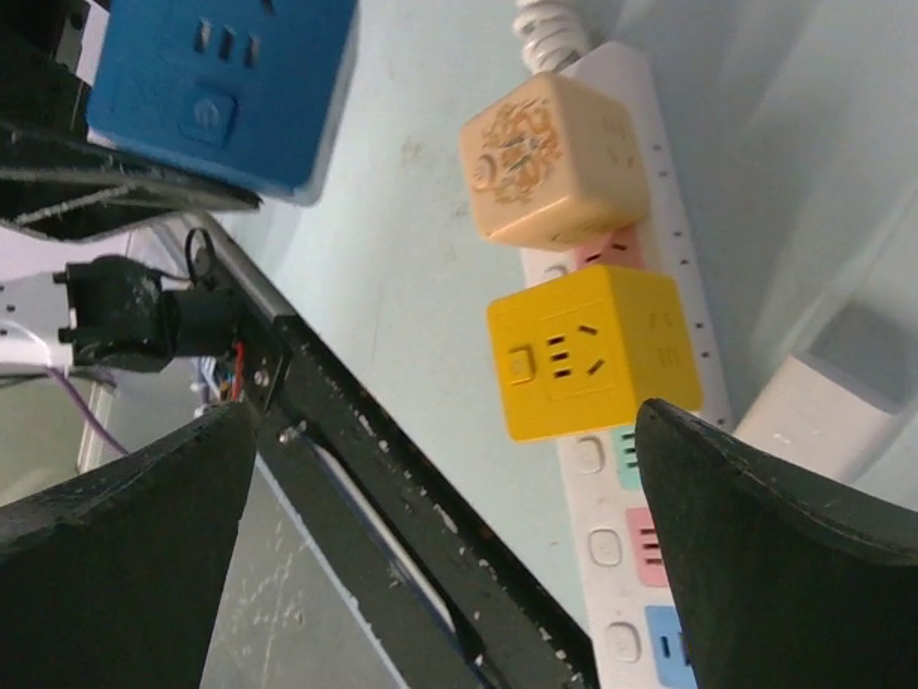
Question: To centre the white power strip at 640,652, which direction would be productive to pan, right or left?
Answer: right

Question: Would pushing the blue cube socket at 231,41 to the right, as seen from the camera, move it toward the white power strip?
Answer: yes

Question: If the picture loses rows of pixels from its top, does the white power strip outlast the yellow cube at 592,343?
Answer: yes

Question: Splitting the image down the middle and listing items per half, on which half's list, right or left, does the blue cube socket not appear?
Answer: right

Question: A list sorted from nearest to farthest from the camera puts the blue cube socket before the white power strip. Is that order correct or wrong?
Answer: correct

